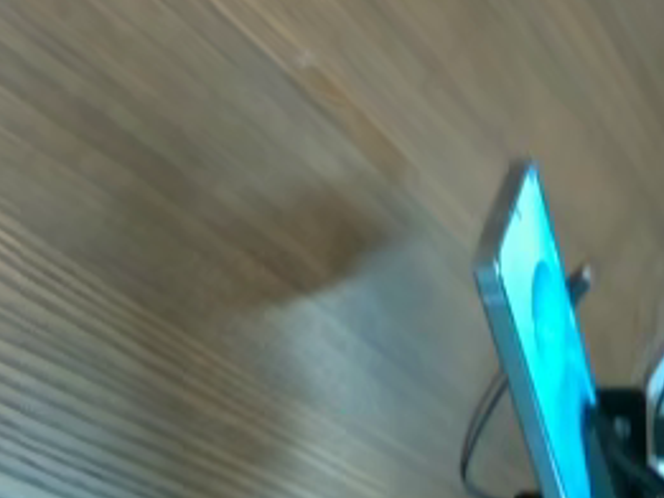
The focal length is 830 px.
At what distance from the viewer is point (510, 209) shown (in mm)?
254

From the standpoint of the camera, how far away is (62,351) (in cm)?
36.3

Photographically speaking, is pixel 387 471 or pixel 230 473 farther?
pixel 387 471

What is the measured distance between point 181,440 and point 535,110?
26.6 cm

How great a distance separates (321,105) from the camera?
39.4 cm

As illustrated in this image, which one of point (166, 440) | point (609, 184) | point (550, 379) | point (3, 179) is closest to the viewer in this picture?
point (550, 379)

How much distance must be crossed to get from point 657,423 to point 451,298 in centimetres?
14.2

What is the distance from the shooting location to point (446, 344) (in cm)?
49.6

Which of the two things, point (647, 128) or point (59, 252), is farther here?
point (647, 128)

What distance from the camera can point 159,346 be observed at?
388mm

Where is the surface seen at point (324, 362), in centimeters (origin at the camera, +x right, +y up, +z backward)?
(-0.4, -6.1, -44.7)

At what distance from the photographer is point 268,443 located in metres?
0.444

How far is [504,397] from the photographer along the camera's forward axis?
54.3 centimetres

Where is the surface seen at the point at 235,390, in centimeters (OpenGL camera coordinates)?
(-4.9, -7.1, -42.0)

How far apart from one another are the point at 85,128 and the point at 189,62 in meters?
0.052

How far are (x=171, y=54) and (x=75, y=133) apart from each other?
0.170ft

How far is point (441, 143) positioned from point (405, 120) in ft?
0.096

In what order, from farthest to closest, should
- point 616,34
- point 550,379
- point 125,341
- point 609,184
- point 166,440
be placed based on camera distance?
point 609,184 > point 616,34 > point 166,440 > point 125,341 > point 550,379

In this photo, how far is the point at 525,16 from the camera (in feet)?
1.462

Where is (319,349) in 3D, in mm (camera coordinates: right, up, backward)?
(-7, -53, -442)

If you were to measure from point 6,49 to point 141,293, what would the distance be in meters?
0.121

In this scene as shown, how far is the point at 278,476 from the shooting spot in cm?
45.7

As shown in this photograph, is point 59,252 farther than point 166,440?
No
